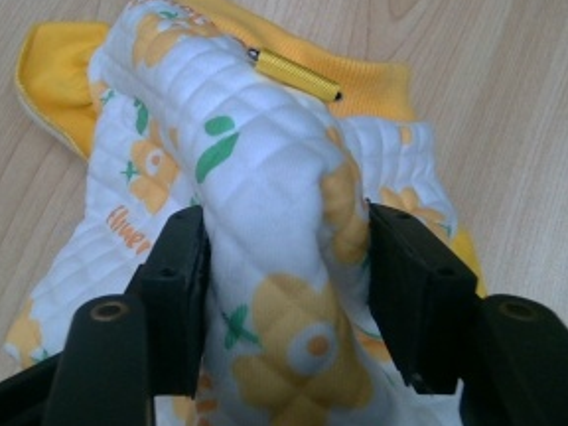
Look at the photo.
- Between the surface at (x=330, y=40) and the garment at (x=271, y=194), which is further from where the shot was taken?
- The surface at (x=330, y=40)
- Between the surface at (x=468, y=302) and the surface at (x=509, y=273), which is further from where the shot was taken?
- The surface at (x=509, y=273)
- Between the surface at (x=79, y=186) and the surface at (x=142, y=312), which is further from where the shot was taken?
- The surface at (x=79, y=186)
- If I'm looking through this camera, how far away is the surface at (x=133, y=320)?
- 6.4 cm
